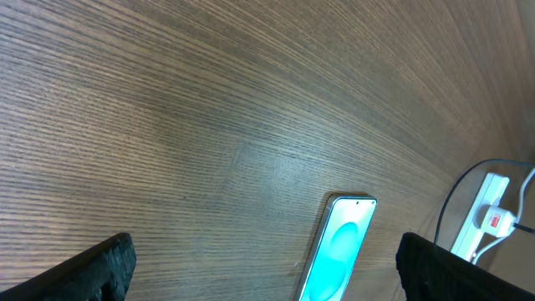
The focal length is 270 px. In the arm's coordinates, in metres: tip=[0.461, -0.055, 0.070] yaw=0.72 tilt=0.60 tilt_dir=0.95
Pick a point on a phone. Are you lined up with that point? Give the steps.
Phone: at (349, 209)
Spot straight below the gripper: (189, 170)
Offset right in the image ≈ 0.143 m
Offset up in the image ≈ -0.069 m
Image right, in the arm's axes = (cos(yaw), sin(yaw)) = (cos(0.72), sin(0.72)) = (0.752, 0.659)
Image up, in the arm's axes = (-sin(yaw), cos(yaw)) = (-0.659, 0.752)
Move = offset right × image right + offset up × image up = 0.143 × (0.752, 0.659) + (-0.069) × (-0.659, 0.752) = (0.153, 0.042) m
Target = tip + move = (0.461, -0.055) + (0.153, 0.042) = (0.614, -0.013) m
Length of the move = √(0.153² + 0.042²) = 0.159 m
Lined up (within 0.02 m)? 0.159 ≥ 0.02, so no
